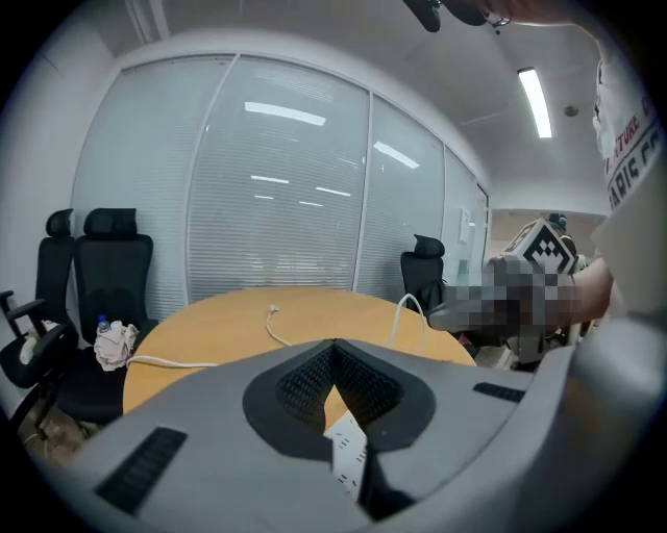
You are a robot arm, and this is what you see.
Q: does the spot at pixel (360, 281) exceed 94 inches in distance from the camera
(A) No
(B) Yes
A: A
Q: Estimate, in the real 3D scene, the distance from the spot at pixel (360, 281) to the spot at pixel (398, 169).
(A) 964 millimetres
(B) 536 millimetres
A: A
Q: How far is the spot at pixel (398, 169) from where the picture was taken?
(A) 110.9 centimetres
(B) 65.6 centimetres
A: A
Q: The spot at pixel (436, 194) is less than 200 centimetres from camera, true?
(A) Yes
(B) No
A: A
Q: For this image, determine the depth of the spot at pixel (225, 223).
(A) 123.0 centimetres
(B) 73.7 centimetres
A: B
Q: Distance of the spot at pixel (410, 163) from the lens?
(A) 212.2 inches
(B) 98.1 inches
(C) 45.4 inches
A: C
